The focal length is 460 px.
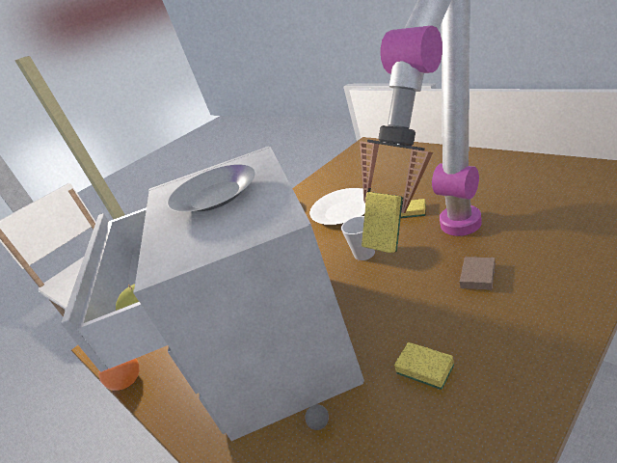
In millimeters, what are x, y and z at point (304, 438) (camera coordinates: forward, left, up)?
(828, 7, -374)

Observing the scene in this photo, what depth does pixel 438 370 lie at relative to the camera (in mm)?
824

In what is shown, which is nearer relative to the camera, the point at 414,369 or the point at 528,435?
the point at 528,435

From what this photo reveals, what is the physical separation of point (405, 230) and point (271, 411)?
2.064ft

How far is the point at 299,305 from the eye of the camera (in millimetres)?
757

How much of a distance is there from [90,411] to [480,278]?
81.74 inches

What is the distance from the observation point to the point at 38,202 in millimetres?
2418

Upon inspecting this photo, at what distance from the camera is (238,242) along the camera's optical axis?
709 mm

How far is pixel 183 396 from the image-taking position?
3.278 feet

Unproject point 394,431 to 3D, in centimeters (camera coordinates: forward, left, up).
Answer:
(78.4, -15.0, -34.7)

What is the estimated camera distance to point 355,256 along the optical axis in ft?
3.977

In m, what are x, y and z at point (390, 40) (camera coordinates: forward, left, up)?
(0.850, -0.156, 0.357)

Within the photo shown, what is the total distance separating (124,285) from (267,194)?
0.351m

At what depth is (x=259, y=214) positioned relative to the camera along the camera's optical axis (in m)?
0.764

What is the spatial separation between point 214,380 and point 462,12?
892mm

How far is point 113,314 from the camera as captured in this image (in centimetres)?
70.2

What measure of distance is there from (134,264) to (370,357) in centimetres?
53.4

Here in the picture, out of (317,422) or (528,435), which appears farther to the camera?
(317,422)

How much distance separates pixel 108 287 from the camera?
84.5cm

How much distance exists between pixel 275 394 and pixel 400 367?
0.239 m
